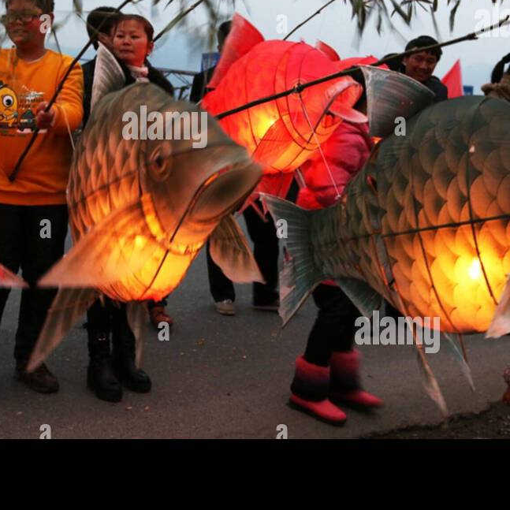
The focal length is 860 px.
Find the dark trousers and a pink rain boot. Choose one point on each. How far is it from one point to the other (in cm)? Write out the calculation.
Dark trousers: pixel (14, 254), depth: about 307.6 cm
Pink rain boot: pixel (314, 392), depth: about 336.4 cm
Offset across the image: about 125.4 cm
Depth offset = 336.4 - 307.6 = 28.8 cm
Total distance = sqrt(offset across the image^2 + depth offset^2) = sqrt(125.4^2 + 28.8^2) = 128.7 cm
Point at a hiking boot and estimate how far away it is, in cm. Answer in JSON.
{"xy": [127, 359], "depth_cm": 360.0}
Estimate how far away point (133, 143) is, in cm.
154.0
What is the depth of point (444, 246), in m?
1.671
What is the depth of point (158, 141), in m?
1.505
